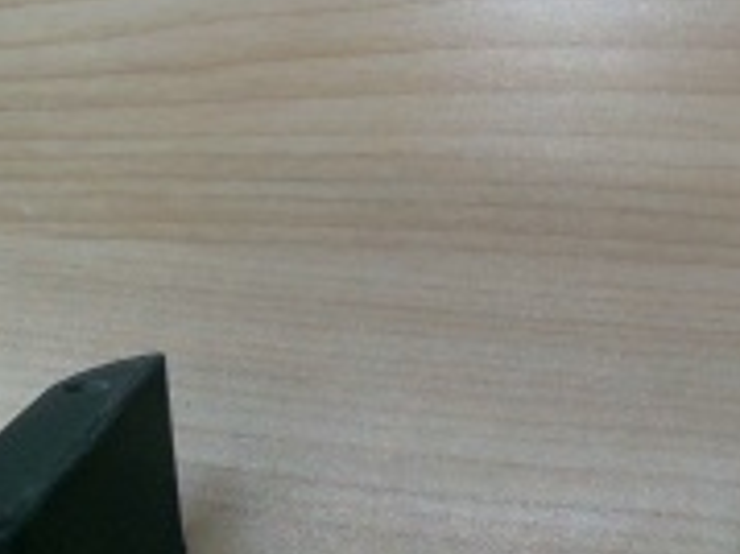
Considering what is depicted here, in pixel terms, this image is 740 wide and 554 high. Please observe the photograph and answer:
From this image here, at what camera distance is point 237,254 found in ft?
0.412

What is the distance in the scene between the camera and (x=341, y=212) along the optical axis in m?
0.128

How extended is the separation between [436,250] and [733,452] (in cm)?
4.7

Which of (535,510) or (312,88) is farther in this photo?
(312,88)

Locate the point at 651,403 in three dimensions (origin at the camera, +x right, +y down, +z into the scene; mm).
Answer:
(35, 16, 109)

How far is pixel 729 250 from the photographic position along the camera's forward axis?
12.1 centimetres

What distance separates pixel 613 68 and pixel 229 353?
7.4cm

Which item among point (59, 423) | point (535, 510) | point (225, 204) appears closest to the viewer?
point (59, 423)

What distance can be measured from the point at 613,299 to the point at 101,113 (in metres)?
0.081

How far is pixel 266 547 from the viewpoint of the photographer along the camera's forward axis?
0.102 meters

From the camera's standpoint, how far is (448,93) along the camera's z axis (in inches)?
5.52

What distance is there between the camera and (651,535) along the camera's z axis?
10.0 cm

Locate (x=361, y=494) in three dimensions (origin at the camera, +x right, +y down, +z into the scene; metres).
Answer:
(-0.001, 0.026, 0.105)

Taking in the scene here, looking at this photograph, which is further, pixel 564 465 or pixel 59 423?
pixel 564 465

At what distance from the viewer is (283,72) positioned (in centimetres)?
14.4

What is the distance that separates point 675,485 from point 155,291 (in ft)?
0.235

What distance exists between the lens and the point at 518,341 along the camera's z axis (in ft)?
0.378

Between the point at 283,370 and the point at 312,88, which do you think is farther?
the point at 312,88

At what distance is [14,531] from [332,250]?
7.0 cm

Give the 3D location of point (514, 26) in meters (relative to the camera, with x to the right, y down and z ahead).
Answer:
(0.024, -0.040, 0.147)

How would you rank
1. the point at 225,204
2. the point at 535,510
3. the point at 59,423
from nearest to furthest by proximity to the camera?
the point at 59,423, the point at 535,510, the point at 225,204

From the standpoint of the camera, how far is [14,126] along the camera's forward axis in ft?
0.465

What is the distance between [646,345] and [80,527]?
73 mm
